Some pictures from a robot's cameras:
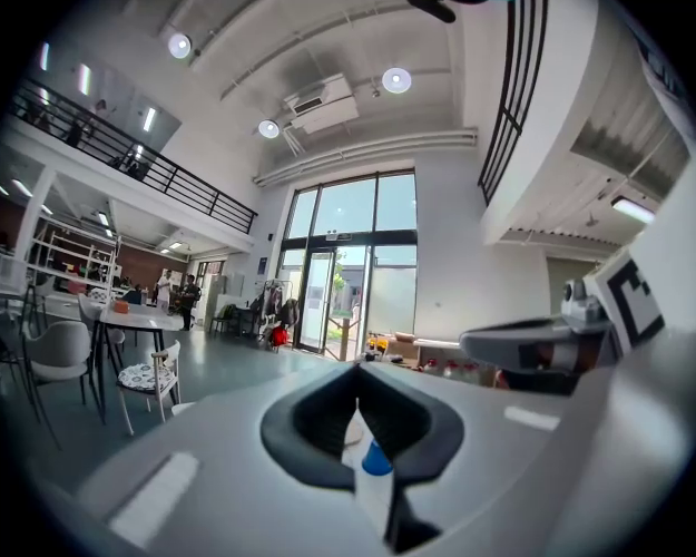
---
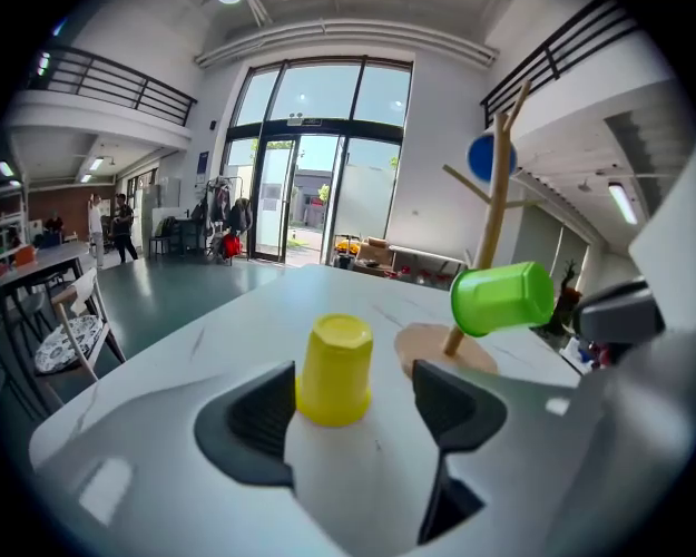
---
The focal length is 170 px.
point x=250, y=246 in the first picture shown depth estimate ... 4.62 m
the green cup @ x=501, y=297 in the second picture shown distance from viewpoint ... 0.10 m
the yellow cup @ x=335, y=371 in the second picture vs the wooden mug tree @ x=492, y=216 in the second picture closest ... the yellow cup
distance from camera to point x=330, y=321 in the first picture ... 3.61 m
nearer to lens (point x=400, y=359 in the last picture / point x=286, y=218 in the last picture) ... point x=400, y=359 in the last picture
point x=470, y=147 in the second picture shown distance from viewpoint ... 0.16 m
